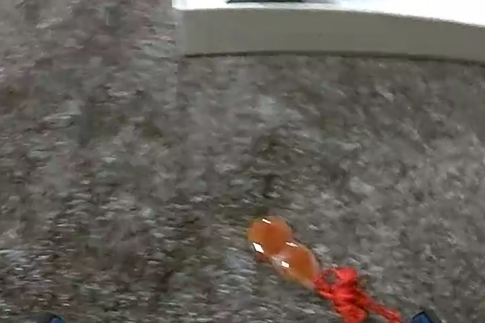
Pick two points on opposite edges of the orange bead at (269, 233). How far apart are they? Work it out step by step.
True size ≈ 1.7 cm
Opposite edges: (254, 249), (282, 220)
Apparent size = √((282 − 254)² + (249 − 220)²) = 40 px
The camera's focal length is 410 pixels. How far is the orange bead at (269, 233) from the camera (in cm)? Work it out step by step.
Depth = focal length × true size ÷ apparent size = 410 × 1.7 ÷ 40 = 17.4 cm
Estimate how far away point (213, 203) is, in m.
0.177
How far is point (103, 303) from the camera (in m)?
0.159
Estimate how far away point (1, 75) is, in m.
0.206
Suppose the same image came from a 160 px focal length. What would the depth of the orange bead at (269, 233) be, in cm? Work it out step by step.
Depth = focal length × true size ÷ apparent size = 160 × 1.7 ÷ 40 = 6.8 cm
